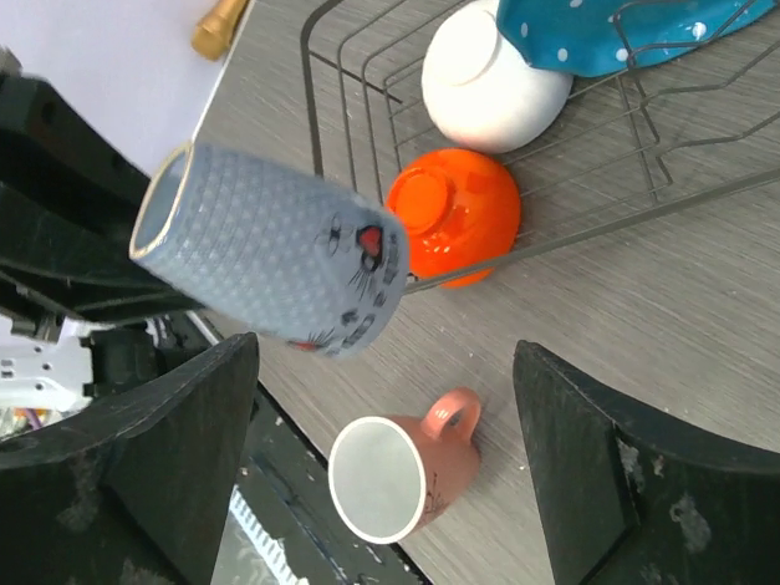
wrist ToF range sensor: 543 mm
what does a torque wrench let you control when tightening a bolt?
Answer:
How much torque is applied
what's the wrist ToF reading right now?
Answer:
543 mm
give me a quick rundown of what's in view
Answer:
A wire dish rack on a grey wood-look surface holds a white bowl, an orange bowl and a blue item with white dots. A light blue-grey cup with a face design is in front of the rack, and a pinkish mug lies on its side nearby. Dark gripper fingers show at the bottom of the frame.
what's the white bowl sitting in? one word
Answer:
Rack
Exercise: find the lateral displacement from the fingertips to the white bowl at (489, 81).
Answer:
right by 6.9 cm
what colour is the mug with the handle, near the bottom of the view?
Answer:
The mug is a pinkish terracotta colour on the outside.
